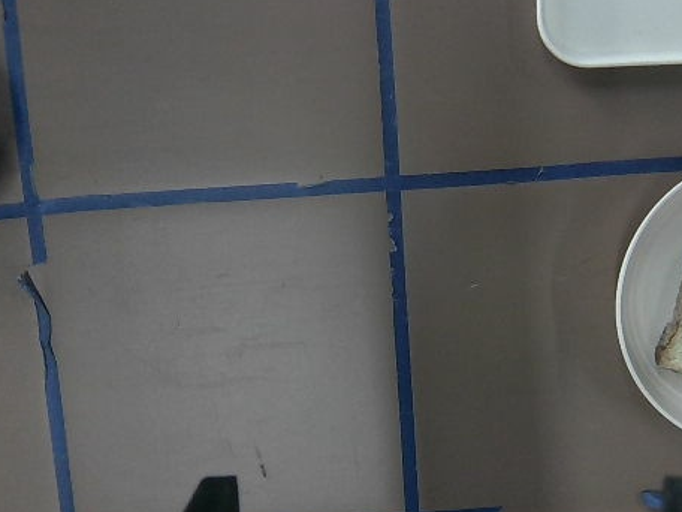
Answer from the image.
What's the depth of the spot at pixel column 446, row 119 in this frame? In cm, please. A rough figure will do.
About 46 cm from the camera.
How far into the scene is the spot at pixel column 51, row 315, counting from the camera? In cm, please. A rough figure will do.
Its depth is about 49 cm.
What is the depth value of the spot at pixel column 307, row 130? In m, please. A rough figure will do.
Its depth is about 0.47 m.
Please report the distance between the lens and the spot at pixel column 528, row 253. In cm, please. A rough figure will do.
Close to 47 cm.
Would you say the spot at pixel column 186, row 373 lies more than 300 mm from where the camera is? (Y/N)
Y
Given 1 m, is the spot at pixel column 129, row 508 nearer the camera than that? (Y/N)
Y
